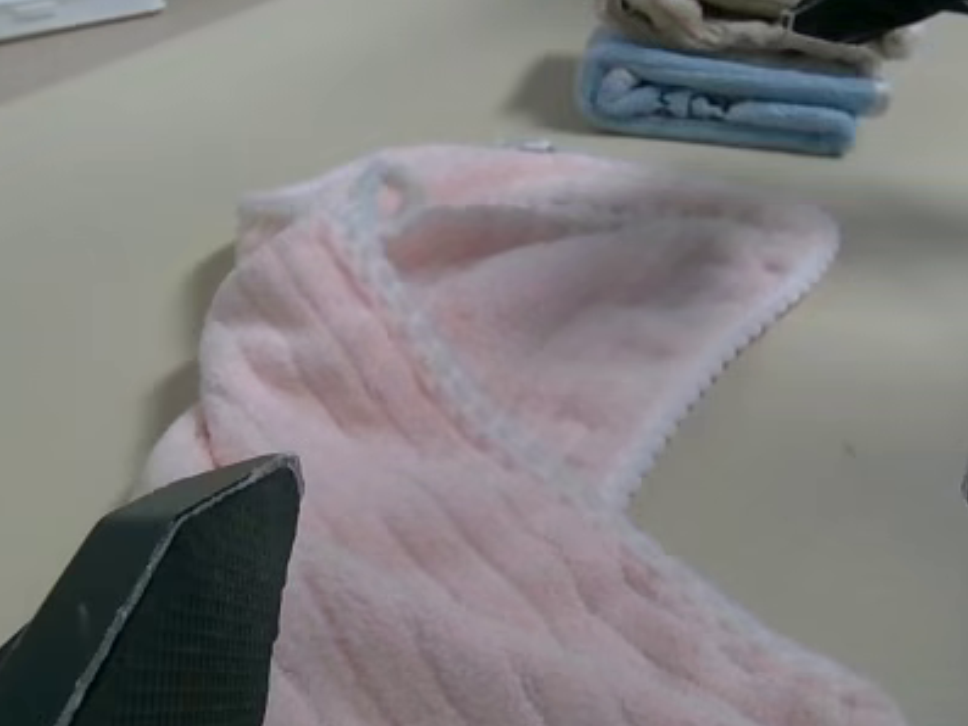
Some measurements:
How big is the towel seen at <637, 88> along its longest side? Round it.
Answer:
About 6in
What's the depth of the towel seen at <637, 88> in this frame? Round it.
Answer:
About 20in
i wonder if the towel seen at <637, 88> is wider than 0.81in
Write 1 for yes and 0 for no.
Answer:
1
